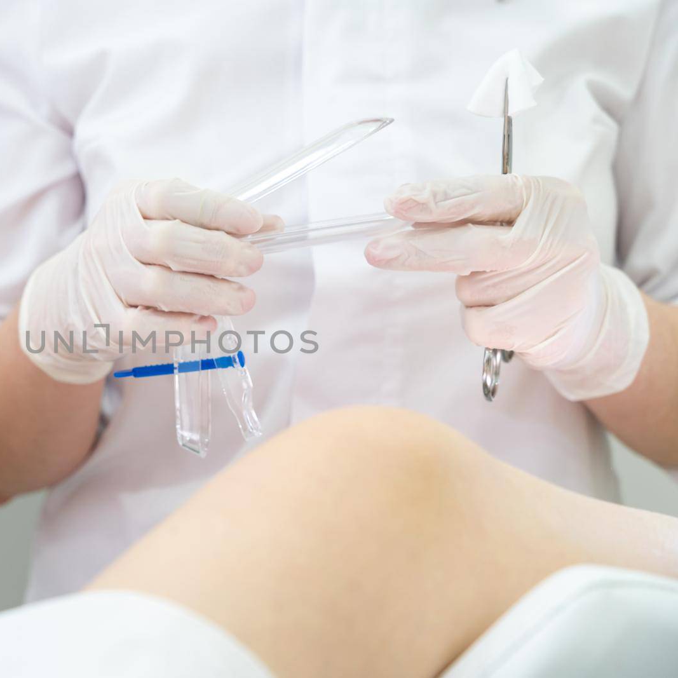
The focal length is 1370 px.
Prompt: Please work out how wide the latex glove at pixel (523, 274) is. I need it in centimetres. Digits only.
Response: 11.5

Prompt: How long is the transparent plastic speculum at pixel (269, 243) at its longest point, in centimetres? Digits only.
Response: 24.1

